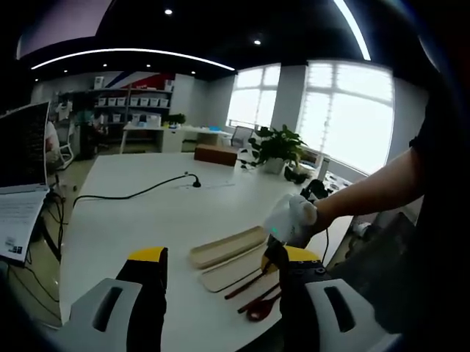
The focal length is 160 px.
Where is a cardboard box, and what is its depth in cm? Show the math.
Pixel: (216, 154)
Opposite edges: (195, 150), (237, 157)
Size in the image = sqrt((237 - 195)^2 + (157 - 150)^2) = 43 px
Physical size ≈ 29.1 cm
Depth = focal length * physical size / size in the image = 160 * 29.1 / 43 = 108.3 cm
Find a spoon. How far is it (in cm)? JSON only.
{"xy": [261, 308], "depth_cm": 21.5}
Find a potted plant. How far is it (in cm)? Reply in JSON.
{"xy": [277, 148], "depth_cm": 104.7}
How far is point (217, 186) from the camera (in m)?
0.741
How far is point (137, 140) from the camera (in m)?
4.263
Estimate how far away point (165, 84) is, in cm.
441.6
